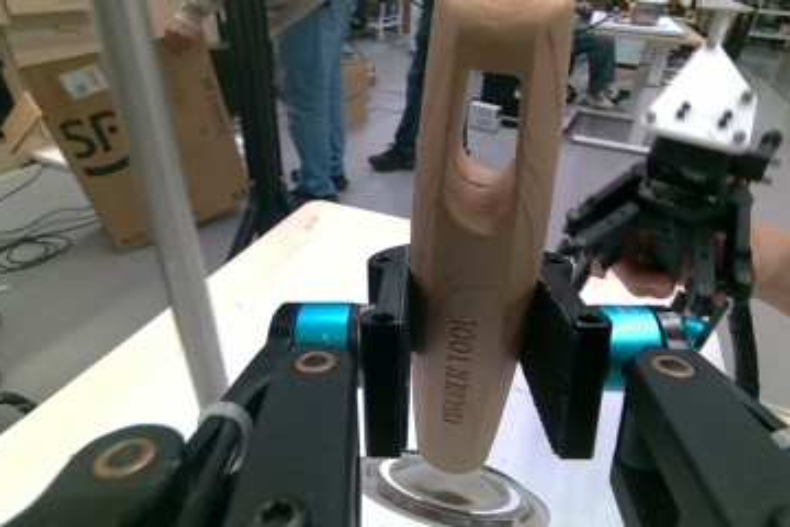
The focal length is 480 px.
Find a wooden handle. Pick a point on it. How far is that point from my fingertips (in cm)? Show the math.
Where the fingertips would meet: at (460, 295), depth ~ 11.4 cm
Wooden handle: at (481, 209), depth ~ 8.4 cm
Ahead = object depth - fingertip depth = 8.4 - 11.4 = -3.0 cm
Right of the fingertips ~ 0.1 cm
Down from the fingertips ~ -1.7 cm
Total distance = sqrt(ahead**2 + right**2 + down**2) = sqrt((-3.0)**2 + 0.1**2 + (-1.7)**2) = 3.4 cm
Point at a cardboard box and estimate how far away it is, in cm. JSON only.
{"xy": [69, 84], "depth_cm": 134.9}
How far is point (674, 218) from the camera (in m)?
0.297
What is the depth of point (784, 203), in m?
2.404
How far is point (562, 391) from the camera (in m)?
0.082
